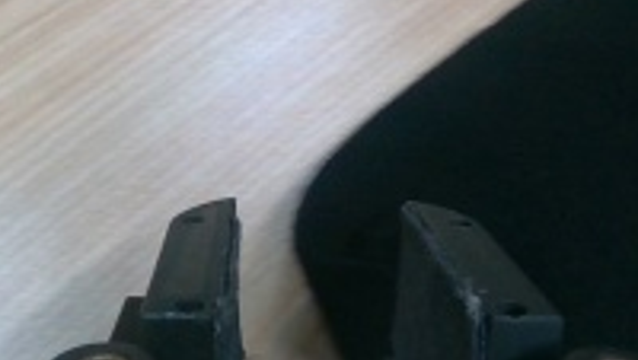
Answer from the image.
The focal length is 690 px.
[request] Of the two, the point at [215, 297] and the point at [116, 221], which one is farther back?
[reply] point at [116, 221]
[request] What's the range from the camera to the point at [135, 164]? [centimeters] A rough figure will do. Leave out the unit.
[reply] 14
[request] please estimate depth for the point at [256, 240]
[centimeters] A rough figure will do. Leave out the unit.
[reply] 14
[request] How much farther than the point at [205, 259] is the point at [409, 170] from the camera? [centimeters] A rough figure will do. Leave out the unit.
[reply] 7
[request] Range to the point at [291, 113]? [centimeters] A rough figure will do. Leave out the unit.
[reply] 16
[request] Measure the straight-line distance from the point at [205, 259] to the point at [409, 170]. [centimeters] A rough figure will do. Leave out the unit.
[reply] 8
